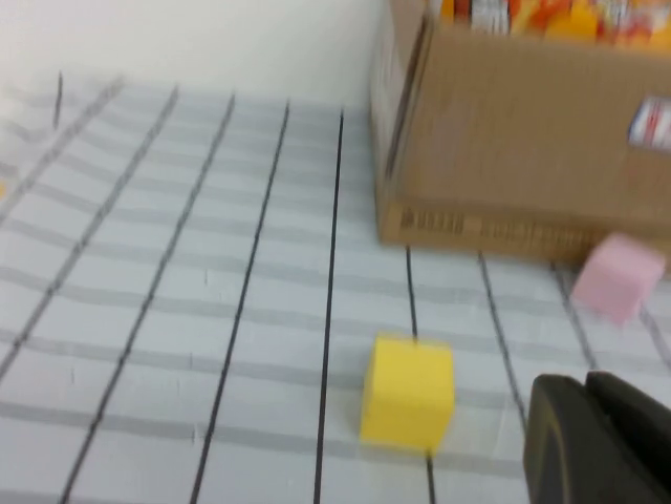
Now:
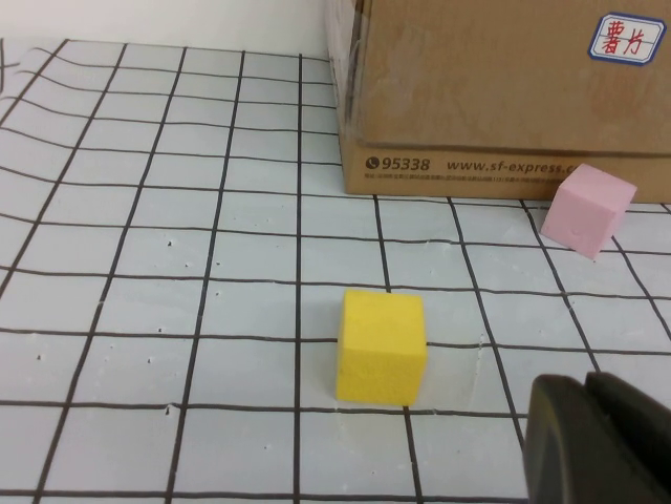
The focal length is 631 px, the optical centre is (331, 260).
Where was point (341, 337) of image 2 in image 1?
[369, 380]
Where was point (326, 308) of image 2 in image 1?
[354, 352]
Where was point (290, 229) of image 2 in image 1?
[323, 273]
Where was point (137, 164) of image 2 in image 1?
[181, 197]
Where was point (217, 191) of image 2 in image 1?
[254, 231]
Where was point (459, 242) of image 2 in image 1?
[488, 298]
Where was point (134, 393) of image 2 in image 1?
[162, 416]
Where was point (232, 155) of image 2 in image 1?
[271, 197]
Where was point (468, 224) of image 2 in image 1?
[498, 281]
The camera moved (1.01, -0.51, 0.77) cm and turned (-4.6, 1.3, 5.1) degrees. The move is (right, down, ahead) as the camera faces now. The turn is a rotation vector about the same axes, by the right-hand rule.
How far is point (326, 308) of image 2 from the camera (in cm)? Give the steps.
Same point in image 1: (354, 352)
Lens distortion: small
With the camera's turn undone = (354, 352) rotated by (4.6, -1.3, -5.1) degrees = (345, 299)
Shift in x = 345 - 326 = 19 px
Pixels from centre = 345 - 331 = 14 px
Depth = (focal length * move right - pixels from centre * move ahead) / shift = (631 * 1.01 - 14 * 0.77) / 19 = (637.31 - 10.78) / 19 = 626.53 / 19 = 33.0 cm
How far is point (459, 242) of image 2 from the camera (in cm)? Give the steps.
Same point in image 1: (488, 298)
Lens distortion: small
With the camera's turn undone = (488, 298) rotated by (4.6, -1.3, -5.1) degrees = (473, 234)
Shift in x = 473 - 459 = 14 px
Pixels from centre = 473 - 331 = 142 px
Depth = (focal length * move right - pixels from centre * move ahead) / shift = (631 * 1.01 - 142 * 0.77) / 14 = (637.31 - 109.34) / 14 = 527.97 / 14 = 37.7 cm
